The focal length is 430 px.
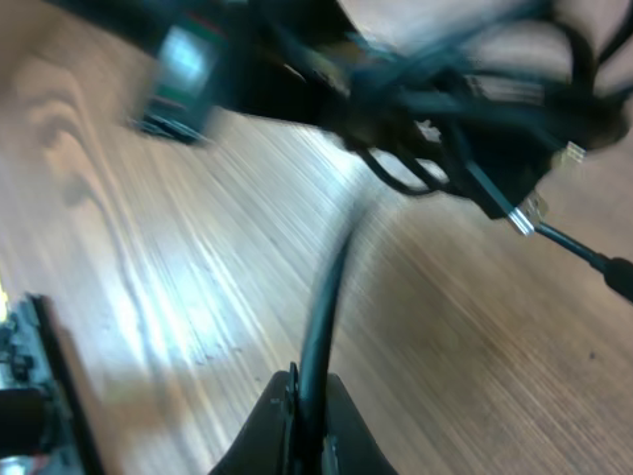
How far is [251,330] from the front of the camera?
1.240ft

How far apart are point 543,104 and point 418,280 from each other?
23.3 cm

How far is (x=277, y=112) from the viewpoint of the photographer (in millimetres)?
155

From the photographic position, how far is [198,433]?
1.225 ft

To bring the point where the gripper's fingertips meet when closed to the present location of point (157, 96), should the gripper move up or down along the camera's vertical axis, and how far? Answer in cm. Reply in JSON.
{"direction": "up", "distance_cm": 8.2}

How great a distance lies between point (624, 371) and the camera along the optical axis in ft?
0.868

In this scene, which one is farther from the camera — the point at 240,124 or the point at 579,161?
the point at 240,124

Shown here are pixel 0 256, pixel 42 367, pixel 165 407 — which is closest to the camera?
pixel 165 407

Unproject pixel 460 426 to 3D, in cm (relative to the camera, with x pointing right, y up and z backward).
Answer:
(9.8, -12.9, -29.2)

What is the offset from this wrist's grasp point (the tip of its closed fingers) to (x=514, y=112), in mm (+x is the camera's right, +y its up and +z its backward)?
(52, 66, -12)

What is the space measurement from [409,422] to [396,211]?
160mm

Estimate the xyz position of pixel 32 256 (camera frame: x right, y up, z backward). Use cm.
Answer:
(-36.3, -2.4, -53.5)

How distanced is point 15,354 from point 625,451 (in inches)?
21.60

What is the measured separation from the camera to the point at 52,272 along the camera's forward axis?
51.2 cm

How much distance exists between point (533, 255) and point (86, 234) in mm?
472

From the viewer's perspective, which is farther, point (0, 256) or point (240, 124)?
point (0, 256)

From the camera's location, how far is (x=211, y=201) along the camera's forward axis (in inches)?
17.11

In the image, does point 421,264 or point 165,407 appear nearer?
point 421,264

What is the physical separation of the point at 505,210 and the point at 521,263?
0.203m

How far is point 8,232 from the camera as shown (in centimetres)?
57.1

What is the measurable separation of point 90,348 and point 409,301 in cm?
34.6

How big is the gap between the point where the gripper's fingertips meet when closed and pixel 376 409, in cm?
24.6

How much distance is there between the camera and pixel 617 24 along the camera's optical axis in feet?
1.046

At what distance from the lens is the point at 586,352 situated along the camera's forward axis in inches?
10.81

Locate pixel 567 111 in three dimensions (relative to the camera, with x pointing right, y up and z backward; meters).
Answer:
(0.063, 0.032, -0.108)

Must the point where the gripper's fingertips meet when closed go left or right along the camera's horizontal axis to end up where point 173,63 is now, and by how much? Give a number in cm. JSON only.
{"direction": "left", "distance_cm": 4.6}

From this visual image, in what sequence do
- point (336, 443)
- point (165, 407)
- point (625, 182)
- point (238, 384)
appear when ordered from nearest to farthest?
point (336, 443) → point (625, 182) → point (238, 384) → point (165, 407)
